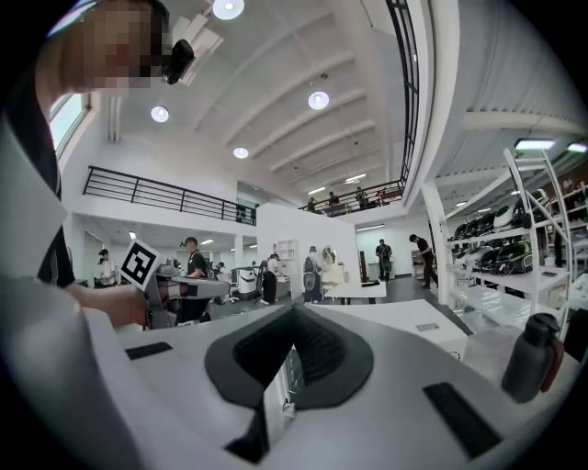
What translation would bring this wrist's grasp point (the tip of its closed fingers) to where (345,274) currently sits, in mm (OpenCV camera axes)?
(1386, 960, 3461)

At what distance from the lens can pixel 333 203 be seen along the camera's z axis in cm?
557.7

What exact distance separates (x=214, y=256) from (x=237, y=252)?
3.946ft

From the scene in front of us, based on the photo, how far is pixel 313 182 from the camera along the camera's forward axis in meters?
7.018

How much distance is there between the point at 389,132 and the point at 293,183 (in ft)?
16.589

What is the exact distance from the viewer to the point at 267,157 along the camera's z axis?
18.918 feet

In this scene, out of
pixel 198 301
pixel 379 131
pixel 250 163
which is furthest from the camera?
pixel 250 163

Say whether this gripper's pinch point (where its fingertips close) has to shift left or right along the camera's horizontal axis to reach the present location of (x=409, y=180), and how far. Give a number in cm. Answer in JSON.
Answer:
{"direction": "right", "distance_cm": 262.4}

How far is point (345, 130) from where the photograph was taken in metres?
4.259

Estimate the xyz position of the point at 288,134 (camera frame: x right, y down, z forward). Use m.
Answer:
(-0.259, -3.894, 4.595)

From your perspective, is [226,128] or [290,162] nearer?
[226,128]

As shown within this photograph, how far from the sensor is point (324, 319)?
81 mm

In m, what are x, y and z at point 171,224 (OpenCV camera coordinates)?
(-3.550, -0.351, 3.220)

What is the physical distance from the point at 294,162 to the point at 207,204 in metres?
4.178

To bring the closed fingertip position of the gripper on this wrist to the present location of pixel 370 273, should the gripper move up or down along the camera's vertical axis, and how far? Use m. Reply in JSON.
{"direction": "down", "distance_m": 1.328}

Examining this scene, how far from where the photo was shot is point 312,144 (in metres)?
4.995

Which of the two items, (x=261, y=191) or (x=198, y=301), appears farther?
(x=261, y=191)

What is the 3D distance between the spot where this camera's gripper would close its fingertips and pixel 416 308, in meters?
0.420

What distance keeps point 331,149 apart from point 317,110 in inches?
71.78

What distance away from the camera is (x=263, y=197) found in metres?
6.695

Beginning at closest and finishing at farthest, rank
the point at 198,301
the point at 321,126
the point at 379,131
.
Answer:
the point at 198,301, the point at 379,131, the point at 321,126

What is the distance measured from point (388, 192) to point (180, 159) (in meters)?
7.257

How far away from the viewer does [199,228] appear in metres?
3.957

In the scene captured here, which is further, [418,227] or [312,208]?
[312,208]

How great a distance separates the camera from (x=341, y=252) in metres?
3.742

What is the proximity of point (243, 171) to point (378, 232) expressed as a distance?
6056mm

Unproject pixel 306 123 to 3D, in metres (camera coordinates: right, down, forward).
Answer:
(0.411, -4.038, 4.145)
